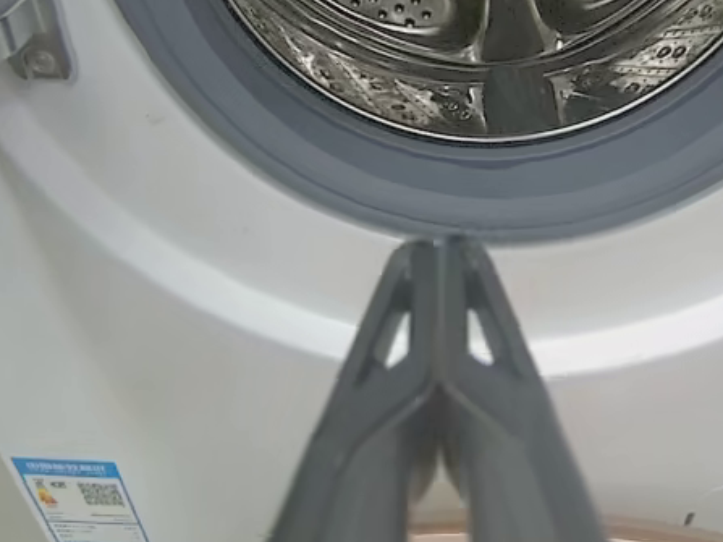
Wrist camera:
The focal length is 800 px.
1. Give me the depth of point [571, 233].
I'd estimate 0.402 meters.
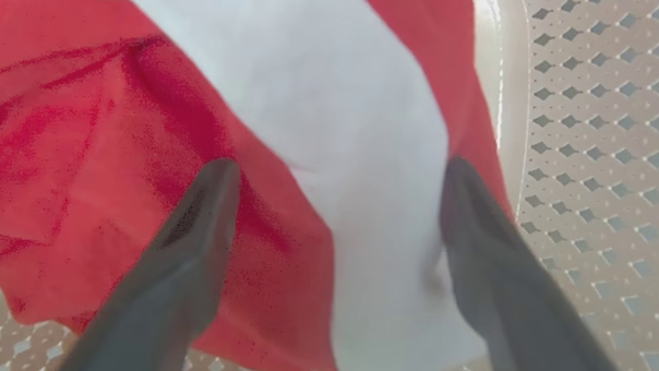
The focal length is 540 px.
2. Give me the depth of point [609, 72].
I'd estimate 0.210 meters.
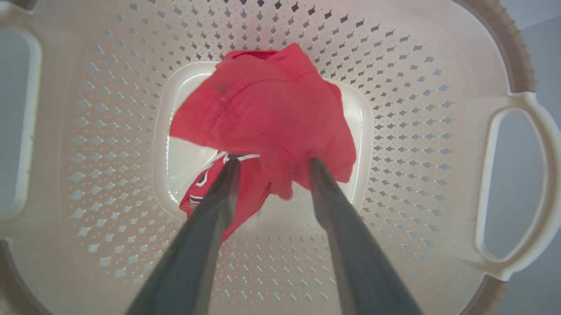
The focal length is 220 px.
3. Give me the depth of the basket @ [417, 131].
I'd estimate 0.211 meters.
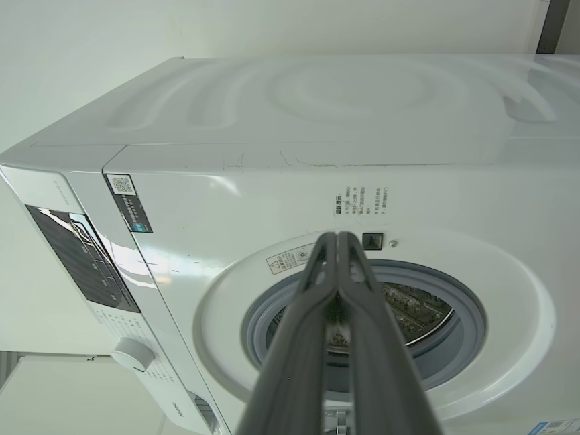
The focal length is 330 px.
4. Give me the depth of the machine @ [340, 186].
I'd estimate 0.289 meters.
